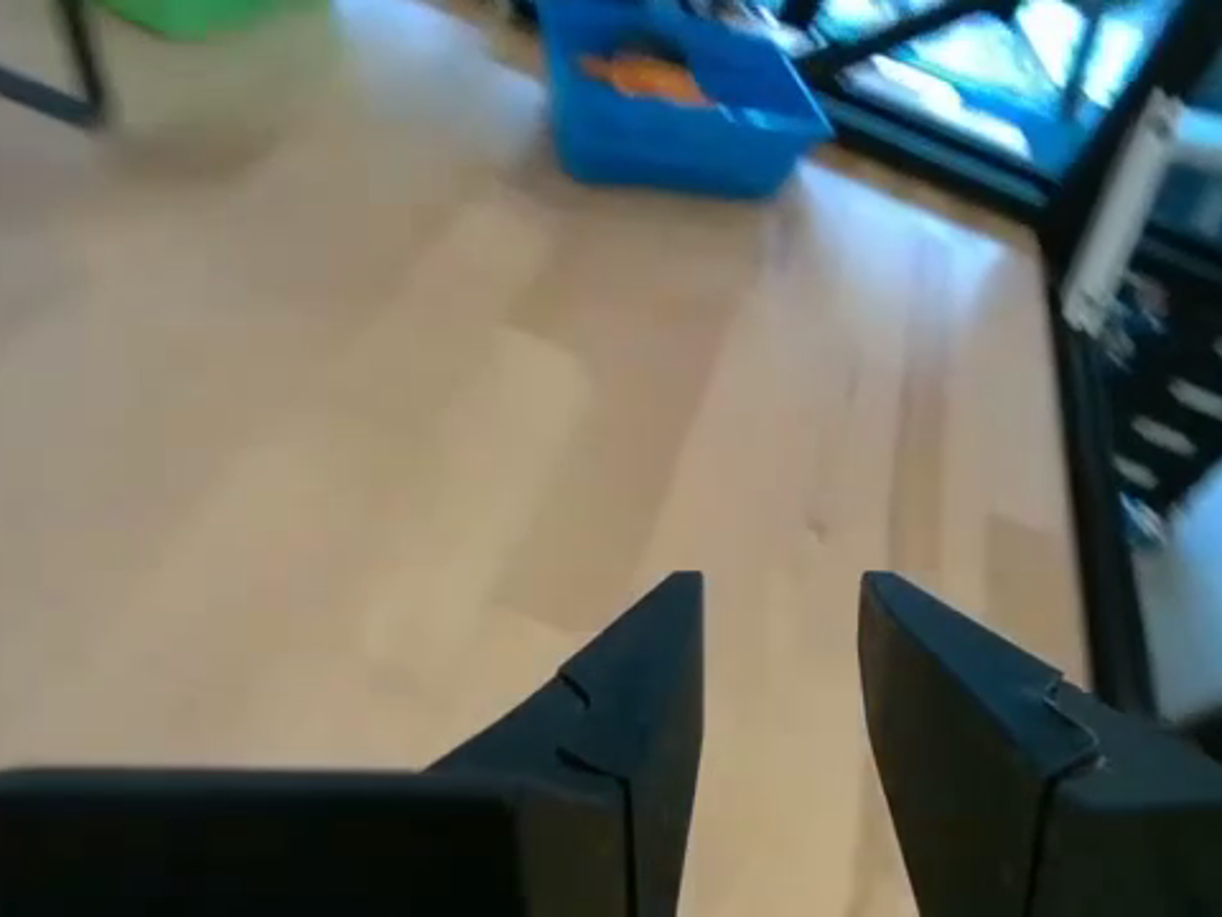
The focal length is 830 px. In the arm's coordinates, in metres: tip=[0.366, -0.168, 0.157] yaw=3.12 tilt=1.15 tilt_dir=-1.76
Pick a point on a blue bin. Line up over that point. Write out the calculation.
Blue bin: pixel (726, 149)
Spot straight below the gripper: below the image
Gap right in the image ~ 0.041 m
Gap up in the image ~ 0.380 m
Image right, in the arm's axes = (cos(yaw), sin(yaw)) = (cos(3.12), sin(3.12)) = (-1.000, 0.022)
Image up, in the arm's axes = (-sin(yaw), cos(yaw)) = (-0.022, -1.000)
Move = gap right * image right + gap up * image up = 0.041 * (-1.000, 0.022) + 0.380 * (-0.022, -1.000) = (-0.049, -0.379) m
Goal = tip + move = (0.366, -0.168) + (-0.049, -0.379) = (0.317, -0.547) m
Distance to move = sqrt((-0.049)**2 + (-0.379)**2) = 0.382 m
Lined up already (within 0.02 m)? 0.382 >= 0.02, so no
